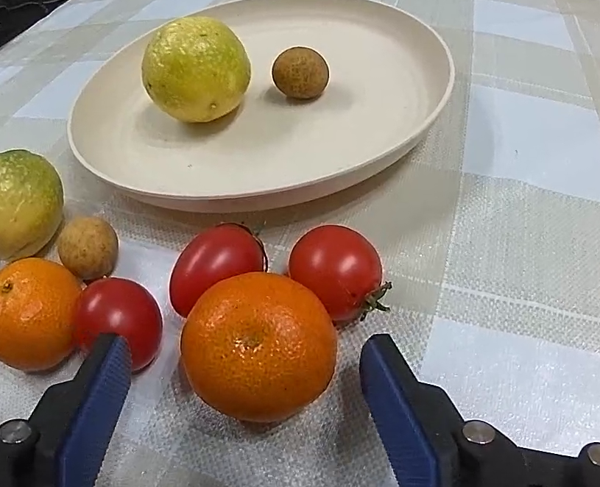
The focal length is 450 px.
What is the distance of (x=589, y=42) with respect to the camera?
26.8 cm

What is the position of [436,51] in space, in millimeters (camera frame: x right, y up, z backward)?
(76, 101, -220)

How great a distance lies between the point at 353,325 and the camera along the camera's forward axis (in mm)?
150

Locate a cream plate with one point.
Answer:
[400,136]

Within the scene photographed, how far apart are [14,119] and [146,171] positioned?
16.5 cm

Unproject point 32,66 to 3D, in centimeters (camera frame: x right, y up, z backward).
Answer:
(-24.3, 16.5, -34.2)

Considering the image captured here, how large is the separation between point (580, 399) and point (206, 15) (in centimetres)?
30.7

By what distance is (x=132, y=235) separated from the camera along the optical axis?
0.187 metres

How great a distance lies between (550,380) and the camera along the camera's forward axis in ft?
0.419

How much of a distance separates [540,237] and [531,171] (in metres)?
0.039

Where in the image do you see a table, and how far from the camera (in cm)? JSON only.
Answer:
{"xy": [591, 180], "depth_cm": 18.0}

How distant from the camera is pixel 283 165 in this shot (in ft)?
0.664

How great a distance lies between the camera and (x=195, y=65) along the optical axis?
19.9cm

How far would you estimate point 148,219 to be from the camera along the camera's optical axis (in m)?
0.193

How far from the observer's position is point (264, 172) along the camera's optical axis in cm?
20.1

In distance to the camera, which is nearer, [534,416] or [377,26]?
[534,416]

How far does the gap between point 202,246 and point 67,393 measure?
0.073m

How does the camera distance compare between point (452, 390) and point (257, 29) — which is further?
point (257, 29)

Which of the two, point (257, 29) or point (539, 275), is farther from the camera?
point (257, 29)
